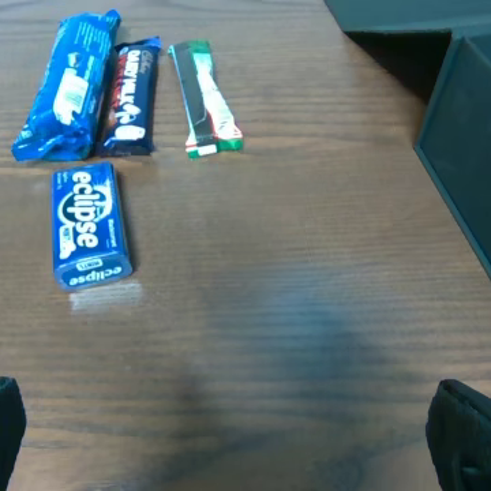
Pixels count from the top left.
If I'm looking into the lens and want the blue Eclipse pack located at (92,257) moved next to the gum packet located at (213,131), do I move it to my right or left? Answer: left
If paint floods the photo upward from the bottom, does the blue Eclipse pack located at (92,257) stay clear of it longer than the gum packet located at (213,131)? Answer: no
Turn the image a quarter turn counterclockwise. Which of the blue Eclipse pack located at (92,257) or the gum packet located at (213,131) would then be further left? Answer: the gum packet
Sliding the camera sideways to get the blue Eclipse pack located at (92,257) out of the shot quickest, which way should it move, left or right? Answer: right
